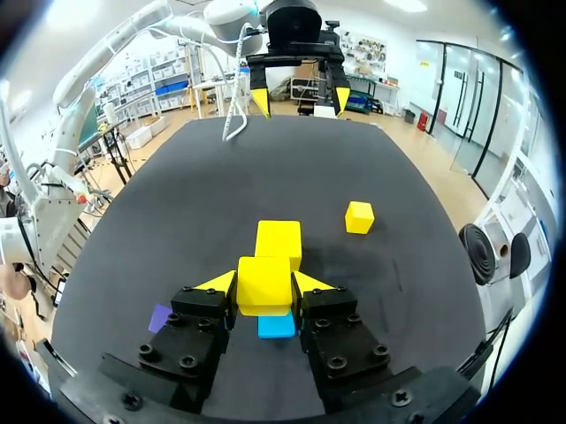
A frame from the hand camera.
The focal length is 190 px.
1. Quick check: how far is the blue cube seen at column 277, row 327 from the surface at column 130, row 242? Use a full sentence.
The distance from the blue cube seen at column 277, row 327 to the surface at column 130, row 242 is 9.4 in.
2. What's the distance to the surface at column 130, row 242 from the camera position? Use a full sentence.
Along the camera's viewing axis, the surface at column 130, row 242 is 8.7 in out.
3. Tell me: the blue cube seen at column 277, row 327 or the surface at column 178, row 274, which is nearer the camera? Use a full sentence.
Of the blue cube seen at column 277, row 327 and the surface at column 178, row 274, the camera is closer to the blue cube seen at column 277, row 327.
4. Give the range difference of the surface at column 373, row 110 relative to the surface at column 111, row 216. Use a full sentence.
From the camera, the surface at column 373, row 110 is more distant than the surface at column 111, row 216 by 123.0 in.
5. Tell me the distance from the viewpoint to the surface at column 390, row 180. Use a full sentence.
From the viewpoint of this photo, the surface at column 390, row 180 is 12.3 in away.
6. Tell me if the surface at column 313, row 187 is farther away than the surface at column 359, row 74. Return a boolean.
False
